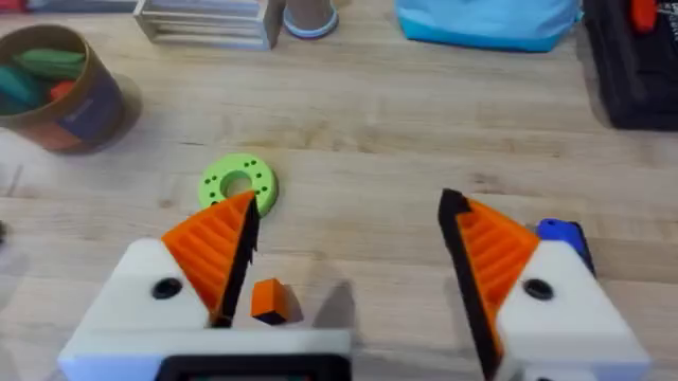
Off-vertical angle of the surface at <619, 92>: 2°
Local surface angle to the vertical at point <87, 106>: 6°
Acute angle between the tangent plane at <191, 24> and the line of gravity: 19°
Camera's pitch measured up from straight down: 24°
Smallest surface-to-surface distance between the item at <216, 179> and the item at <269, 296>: 3.1 inches
